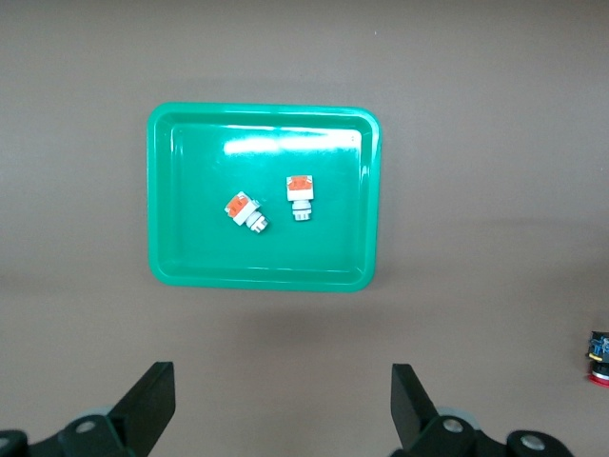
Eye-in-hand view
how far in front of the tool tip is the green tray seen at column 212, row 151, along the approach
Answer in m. Close to 0.401m.
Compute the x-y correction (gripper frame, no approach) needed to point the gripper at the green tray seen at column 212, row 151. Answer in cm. Move 13.2cm left and 14.8cm up.
